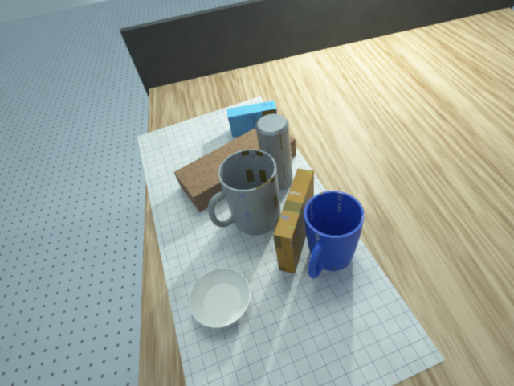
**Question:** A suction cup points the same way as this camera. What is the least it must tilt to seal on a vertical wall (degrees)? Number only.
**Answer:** 49

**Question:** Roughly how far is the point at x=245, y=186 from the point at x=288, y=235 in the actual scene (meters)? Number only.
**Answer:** 0.17

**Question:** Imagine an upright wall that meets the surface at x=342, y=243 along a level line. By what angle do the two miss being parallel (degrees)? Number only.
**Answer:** 1

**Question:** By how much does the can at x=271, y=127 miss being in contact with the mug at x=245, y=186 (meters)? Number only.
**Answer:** 0.02

